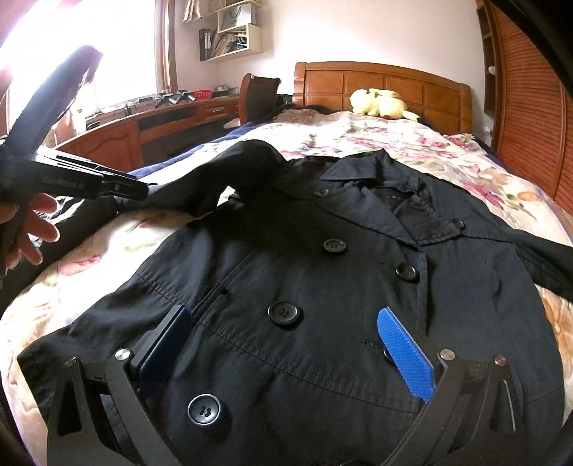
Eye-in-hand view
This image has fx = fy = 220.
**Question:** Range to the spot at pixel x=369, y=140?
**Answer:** approximately 77.9 cm

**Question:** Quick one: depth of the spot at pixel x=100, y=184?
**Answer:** approximately 11.0 cm

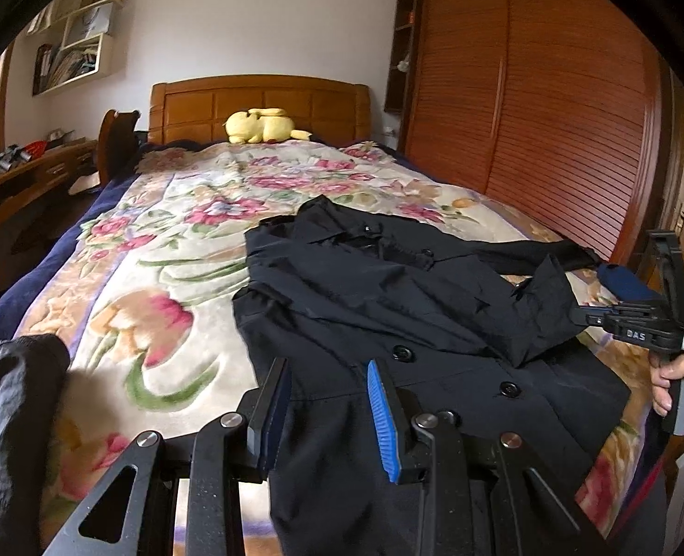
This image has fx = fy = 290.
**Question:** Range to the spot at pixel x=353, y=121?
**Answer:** approximately 171.5 cm

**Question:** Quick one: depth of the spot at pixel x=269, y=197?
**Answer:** approximately 74.6 cm

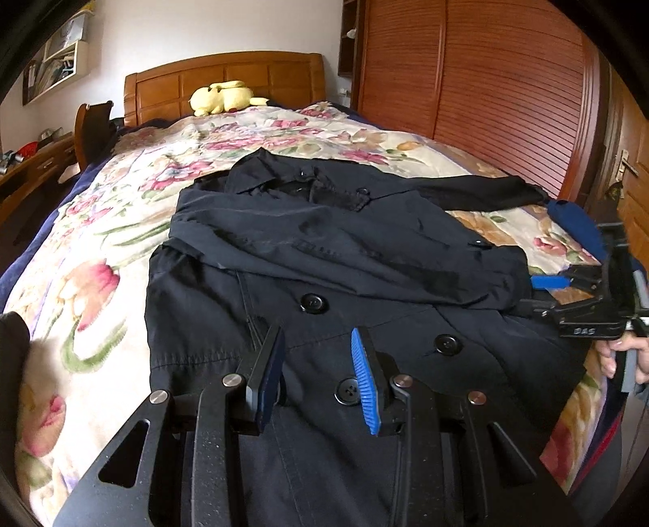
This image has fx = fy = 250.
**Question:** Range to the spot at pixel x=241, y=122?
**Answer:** approximately 107.9 cm

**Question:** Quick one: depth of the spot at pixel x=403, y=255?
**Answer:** approximately 29.3 cm

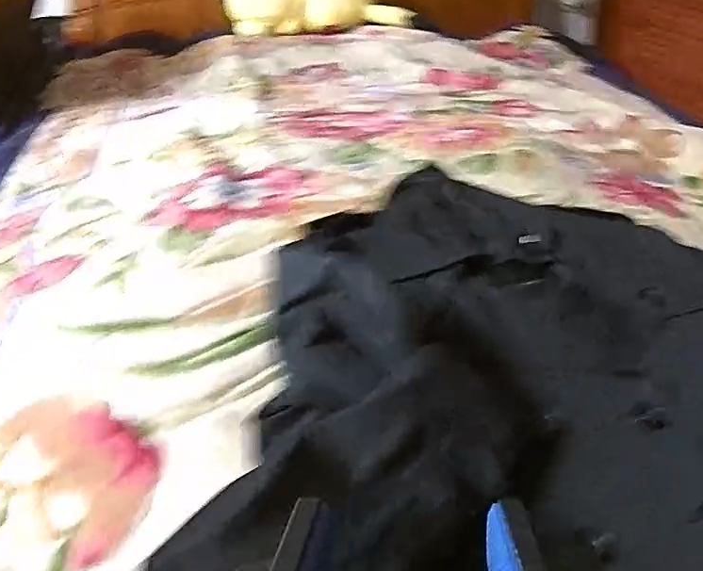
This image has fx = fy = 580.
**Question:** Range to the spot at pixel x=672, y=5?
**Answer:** approximately 117.1 cm

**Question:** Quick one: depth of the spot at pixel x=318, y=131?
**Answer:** approximately 87.9 cm

